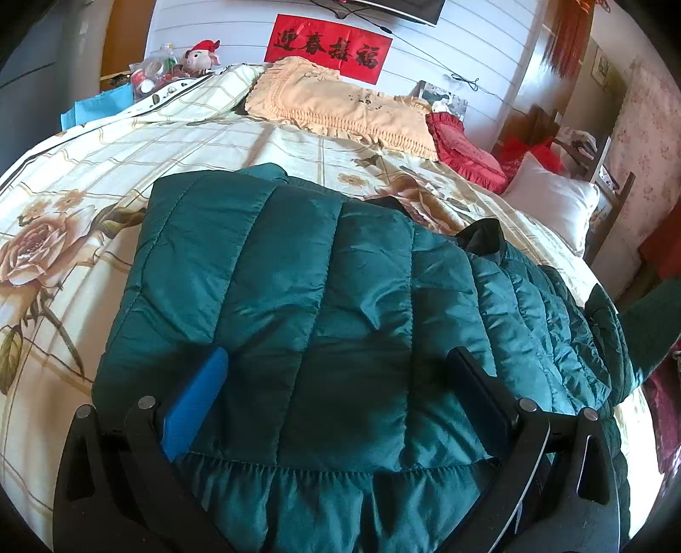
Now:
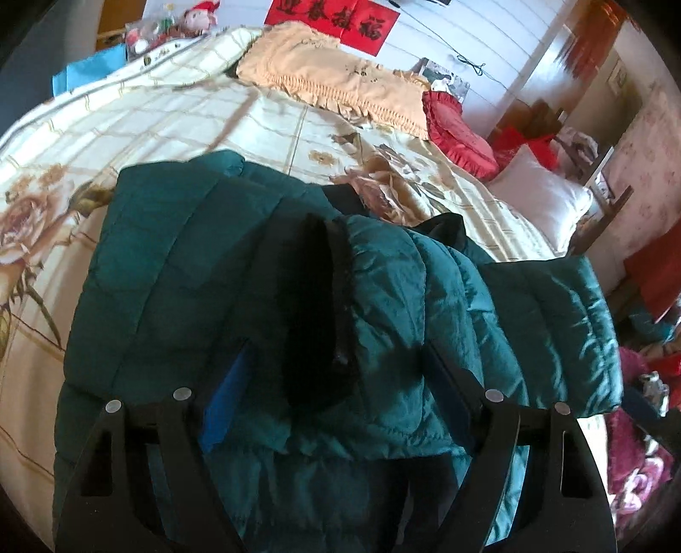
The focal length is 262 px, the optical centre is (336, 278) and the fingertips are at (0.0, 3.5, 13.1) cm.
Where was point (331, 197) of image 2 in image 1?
[384, 205]
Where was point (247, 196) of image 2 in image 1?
[310, 201]
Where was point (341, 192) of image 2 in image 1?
[387, 202]
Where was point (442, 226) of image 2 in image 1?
[480, 232]
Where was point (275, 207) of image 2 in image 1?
[340, 213]
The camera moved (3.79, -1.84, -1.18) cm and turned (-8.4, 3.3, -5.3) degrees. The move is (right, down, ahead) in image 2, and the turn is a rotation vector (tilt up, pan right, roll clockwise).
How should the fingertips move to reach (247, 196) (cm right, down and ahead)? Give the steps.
Same point in image 1: (310, 201)
Lens distortion: too large to triangulate
Depth ≈ 16.0 cm
Right of the camera ≈ -5.9 cm
Down from the camera ≈ -5.4 cm
From the fingertips = (right, down, depth) - fingertips = (-5.9, -5.4, 16.0) - (0.0, 3.5, 13.1) = (-5.9, -8.9, 2.9) cm
If I closed now, would that point be between the fingertips? no
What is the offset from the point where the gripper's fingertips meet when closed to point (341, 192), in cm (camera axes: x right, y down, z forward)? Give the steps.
Same point in image 1: (387, 202)
Lens distortion: too large to triangulate
Depth ≈ 24.1 cm
Right of the camera ≈ 0.4 cm
Down from the camera ≈ -8.2 cm
From the fingertips = (right, down, depth) - fingertips = (0.4, -8.2, 24.1) - (0.0, 3.5, 13.1) = (0.4, -11.7, 11.0) cm
If I closed now, would that point be between the fingertips? no
